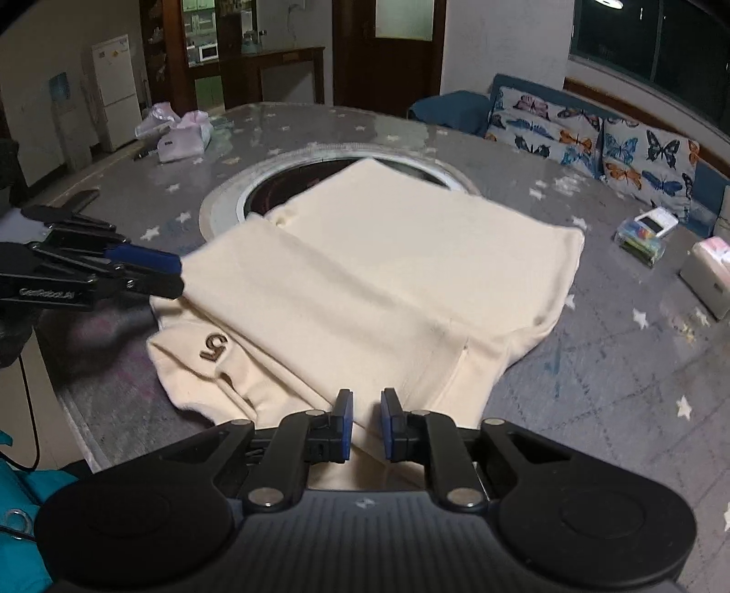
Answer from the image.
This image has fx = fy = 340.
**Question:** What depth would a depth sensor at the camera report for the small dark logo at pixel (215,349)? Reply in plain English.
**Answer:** I'd say 7.6 inches.

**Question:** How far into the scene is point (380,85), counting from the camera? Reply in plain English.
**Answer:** Depth: 84.7 inches.

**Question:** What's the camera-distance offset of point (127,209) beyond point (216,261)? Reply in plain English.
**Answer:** Point (127,209) is 4.7 inches farther back.

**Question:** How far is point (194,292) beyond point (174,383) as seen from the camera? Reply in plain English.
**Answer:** About 1.7 inches.

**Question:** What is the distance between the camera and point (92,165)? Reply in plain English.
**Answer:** Roughly 104.4 inches.

